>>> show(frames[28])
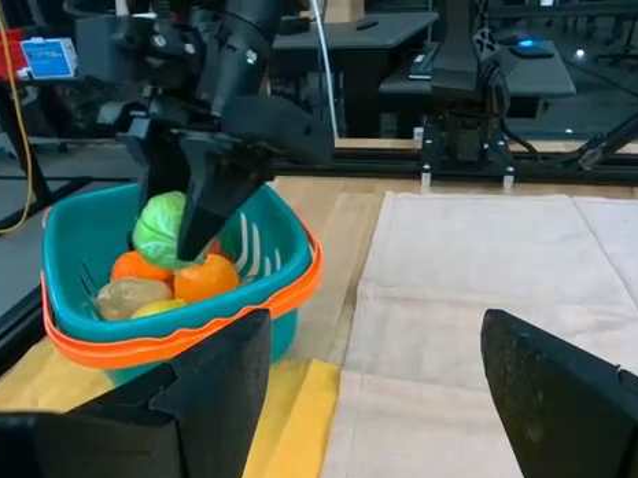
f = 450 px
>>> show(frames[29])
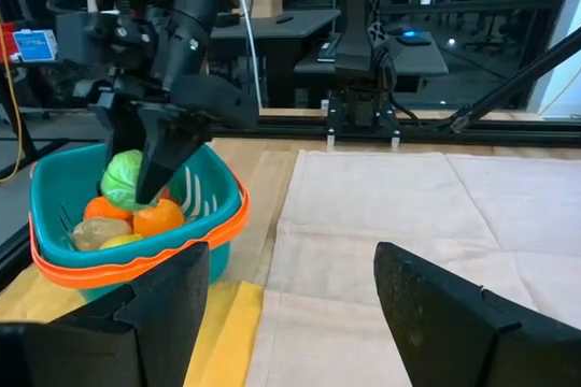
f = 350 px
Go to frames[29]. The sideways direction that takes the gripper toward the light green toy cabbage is left.
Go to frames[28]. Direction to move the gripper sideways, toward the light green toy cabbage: left.
